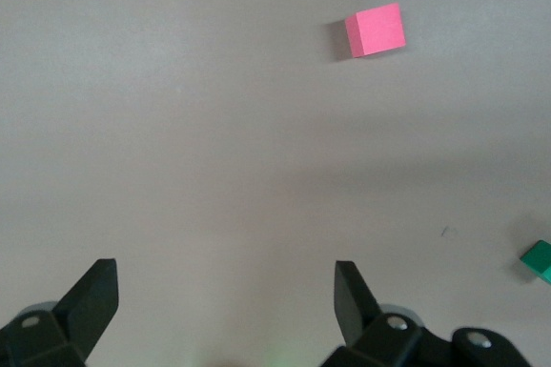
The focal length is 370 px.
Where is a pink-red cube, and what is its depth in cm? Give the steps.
Pixel: (374, 29)
Edge pixels: (348, 37), (401, 24)
Apparent size = sqrt((401 - 348)^2 + (37 - 24)^2) = 55 px
Physical size: about 7.5 cm
Depth = focal length * physical size / apparent size = 370 * 7.5 / 55 = 50.5 cm
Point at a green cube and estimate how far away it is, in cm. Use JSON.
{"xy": [537, 257], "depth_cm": 60.7}
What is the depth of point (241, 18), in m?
0.561
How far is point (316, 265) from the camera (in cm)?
63.1
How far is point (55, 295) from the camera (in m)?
0.643
